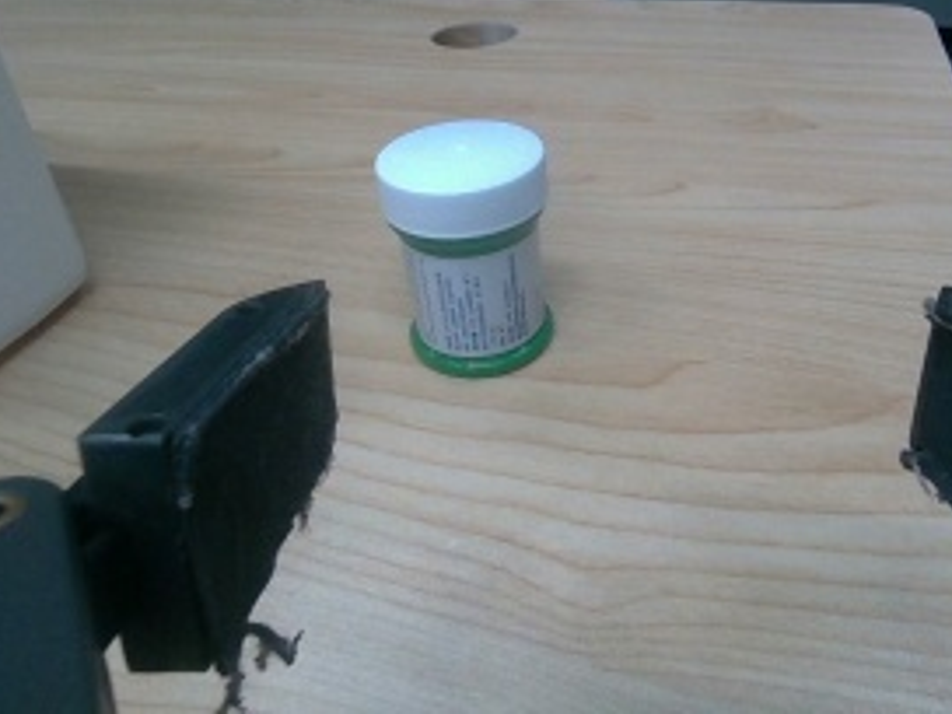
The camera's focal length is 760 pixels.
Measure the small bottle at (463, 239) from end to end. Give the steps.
Actual size ≈ 6.3 cm
Endpoints: (458, 124), (469, 376)
Apparent size = √((469 - 458)² + (376 - 124)²) = 252 px
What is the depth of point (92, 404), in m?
0.20
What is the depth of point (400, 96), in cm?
35.5
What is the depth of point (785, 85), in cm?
34.1
